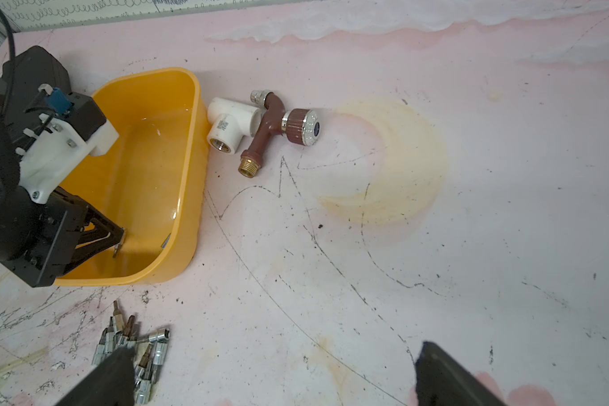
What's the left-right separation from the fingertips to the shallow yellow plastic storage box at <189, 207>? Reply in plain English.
The lateral move that lines the hand up with the shallow yellow plastic storage box at <189, 207> is 8.5 cm to the left.
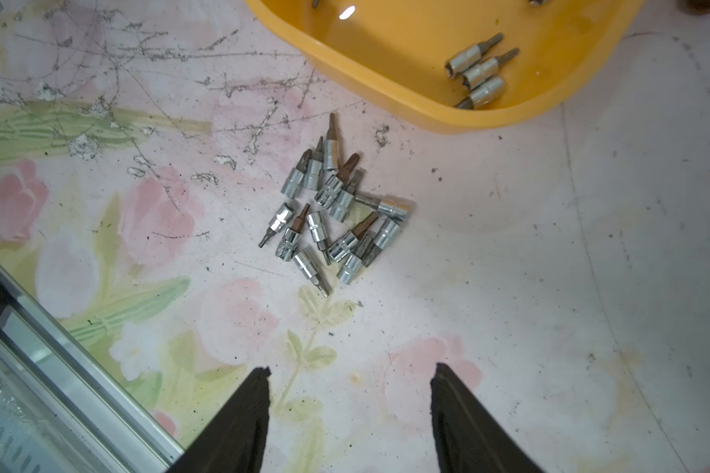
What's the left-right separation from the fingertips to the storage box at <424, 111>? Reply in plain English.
The lateral move that lines the hand up with the storage box at <424, 111> is 2.9 cm to the right.
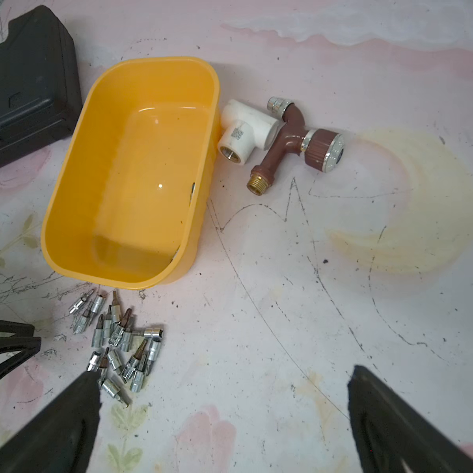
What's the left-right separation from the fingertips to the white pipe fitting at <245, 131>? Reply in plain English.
The lateral move that lines the hand up with the white pipe fitting at <245, 131> is 2.5 cm to the right.
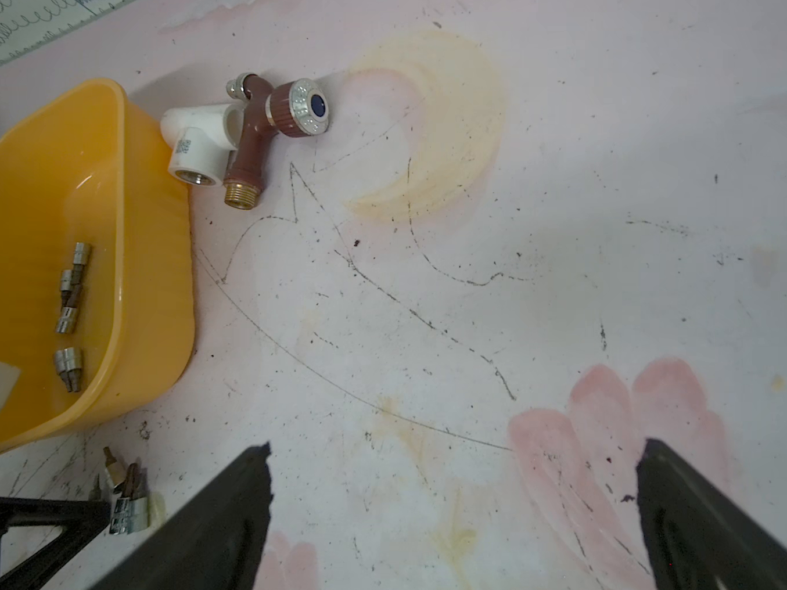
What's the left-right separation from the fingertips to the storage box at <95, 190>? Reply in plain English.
The lateral move that lines the hand up with the storage box at <95, 190> is 33.8 cm to the left.
